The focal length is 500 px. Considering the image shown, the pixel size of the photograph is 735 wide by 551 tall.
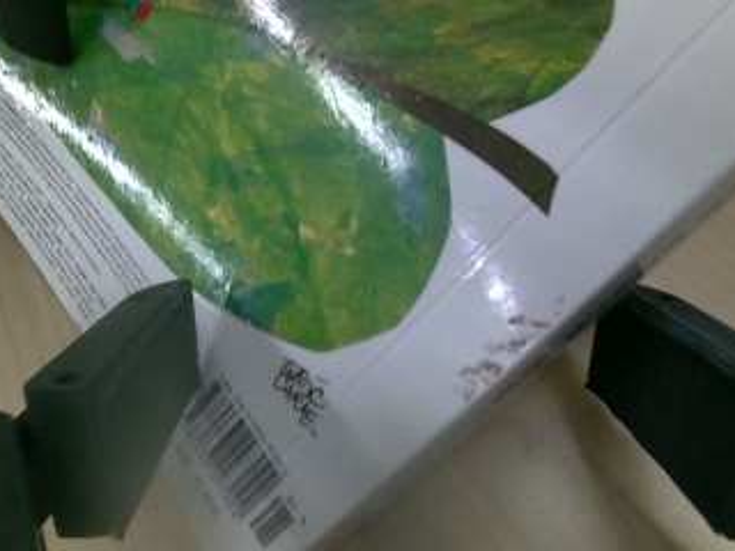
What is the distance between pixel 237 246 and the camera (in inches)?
3.80

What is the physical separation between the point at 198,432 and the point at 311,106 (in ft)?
0.215

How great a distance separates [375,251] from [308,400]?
30 millimetres

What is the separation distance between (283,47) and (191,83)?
22mm

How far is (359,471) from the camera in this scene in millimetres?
87

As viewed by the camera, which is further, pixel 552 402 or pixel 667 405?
pixel 552 402

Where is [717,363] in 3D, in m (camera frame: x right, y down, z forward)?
(0.044, 0.011, 0.064)

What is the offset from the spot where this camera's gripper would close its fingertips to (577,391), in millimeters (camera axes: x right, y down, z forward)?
(42, 20, 1)

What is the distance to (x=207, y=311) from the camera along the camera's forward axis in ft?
0.323

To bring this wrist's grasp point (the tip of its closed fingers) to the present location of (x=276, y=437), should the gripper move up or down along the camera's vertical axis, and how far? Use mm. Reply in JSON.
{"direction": "down", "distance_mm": 24}

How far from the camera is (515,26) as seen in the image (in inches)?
3.11

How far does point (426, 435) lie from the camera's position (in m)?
0.082

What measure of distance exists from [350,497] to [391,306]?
3.4 cm

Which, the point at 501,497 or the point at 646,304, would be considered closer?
the point at 646,304

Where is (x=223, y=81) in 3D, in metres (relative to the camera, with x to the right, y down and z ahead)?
(-0.029, -0.039, 0.098)

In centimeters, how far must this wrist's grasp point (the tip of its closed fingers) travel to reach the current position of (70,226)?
7.8

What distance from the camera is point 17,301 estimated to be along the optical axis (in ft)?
0.529

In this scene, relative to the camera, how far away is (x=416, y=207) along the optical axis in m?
0.084

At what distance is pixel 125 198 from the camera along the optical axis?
108mm

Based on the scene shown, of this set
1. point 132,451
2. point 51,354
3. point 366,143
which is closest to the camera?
point 132,451

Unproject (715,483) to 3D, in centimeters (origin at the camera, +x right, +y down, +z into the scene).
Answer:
(4.5, 2.7, 6.6)

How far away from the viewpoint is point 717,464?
6.5 centimetres

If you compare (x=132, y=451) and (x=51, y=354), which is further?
(x=51, y=354)

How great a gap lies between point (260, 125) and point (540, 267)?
57 millimetres

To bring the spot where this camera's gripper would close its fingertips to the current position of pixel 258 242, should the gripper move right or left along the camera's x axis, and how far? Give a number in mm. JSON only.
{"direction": "left", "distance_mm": 26}

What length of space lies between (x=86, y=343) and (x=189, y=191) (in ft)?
0.143

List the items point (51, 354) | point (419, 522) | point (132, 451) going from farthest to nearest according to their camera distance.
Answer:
point (51, 354), point (419, 522), point (132, 451)
